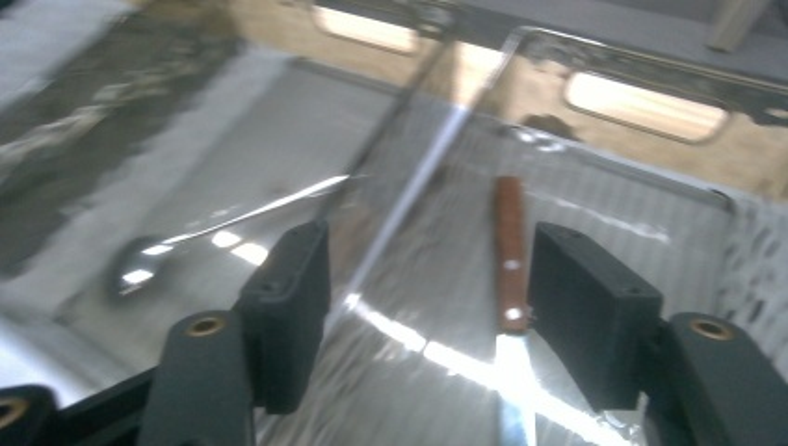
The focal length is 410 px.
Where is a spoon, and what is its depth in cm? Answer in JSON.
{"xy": [140, 259], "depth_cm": 25.3}
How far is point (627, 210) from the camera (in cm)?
24.8
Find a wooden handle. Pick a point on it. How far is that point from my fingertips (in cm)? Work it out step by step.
Where the fingertips would meet: pixel (425, 247), depth: about 11.2 cm
Wooden handle: pixel (510, 214), depth: about 23.6 cm
Forward = object depth - fingertip depth = 23.6 - 11.2 = 12.4 cm
Right of the fingertips: about 5.9 cm
Down from the fingertips: about -1.2 cm
Distance = sqrt(forward^2 + right^2 + down^2) = sqrt(12.4^2 + 5.9^2 + (-1.2)^2) = 13.8 cm
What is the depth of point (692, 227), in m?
0.240
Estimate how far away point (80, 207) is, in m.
0.278
